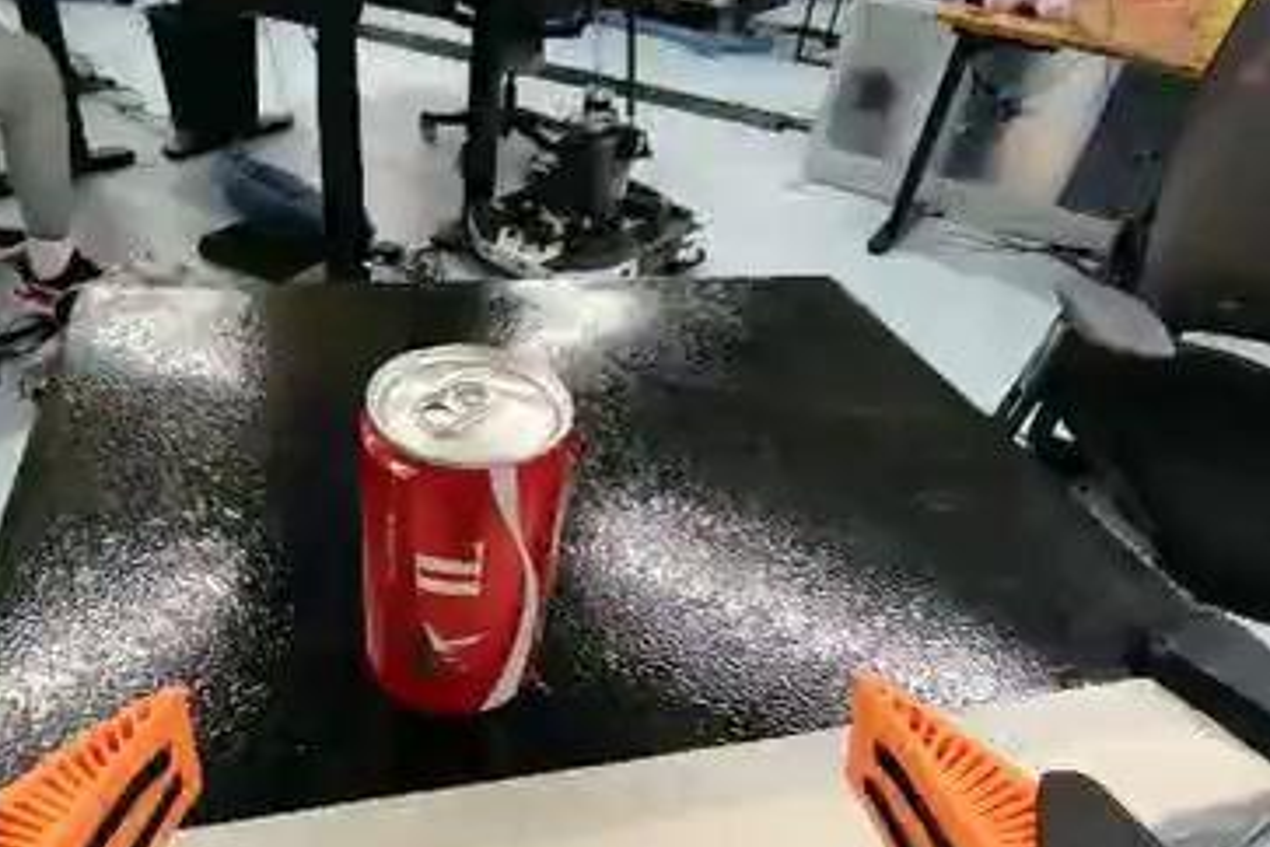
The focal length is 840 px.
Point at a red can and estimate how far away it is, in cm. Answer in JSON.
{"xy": [463, 432], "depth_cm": 21.4}
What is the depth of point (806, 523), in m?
0.358
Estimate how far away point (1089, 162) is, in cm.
285.3
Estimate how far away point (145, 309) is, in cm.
43.7
